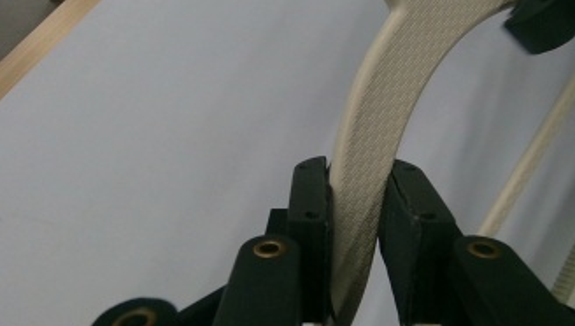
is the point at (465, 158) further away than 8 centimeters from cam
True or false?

True

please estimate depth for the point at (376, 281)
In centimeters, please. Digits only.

16.3

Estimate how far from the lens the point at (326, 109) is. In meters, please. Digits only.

0.222

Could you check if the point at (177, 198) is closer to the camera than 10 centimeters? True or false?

False

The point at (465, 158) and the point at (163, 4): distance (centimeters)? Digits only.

27.8

